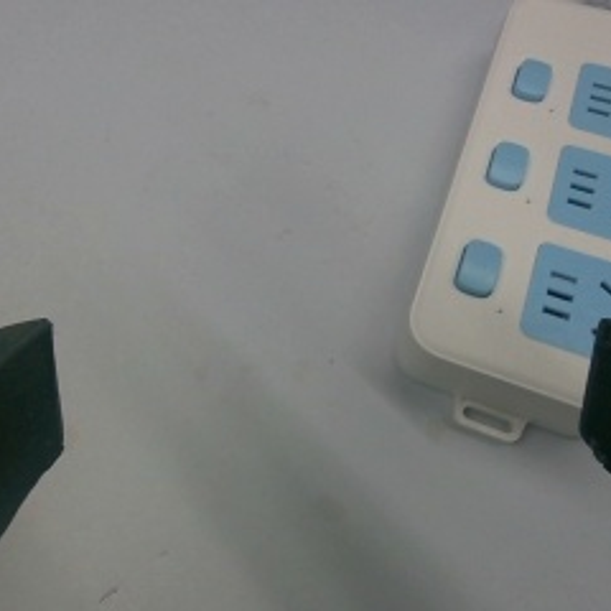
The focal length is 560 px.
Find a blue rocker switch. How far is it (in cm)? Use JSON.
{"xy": [479, 260], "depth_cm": 16.9}
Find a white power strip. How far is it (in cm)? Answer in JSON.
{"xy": [548, 260], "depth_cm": 17.0}
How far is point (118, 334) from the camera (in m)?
0.195
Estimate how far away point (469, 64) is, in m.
0.246
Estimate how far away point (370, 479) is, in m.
0.172
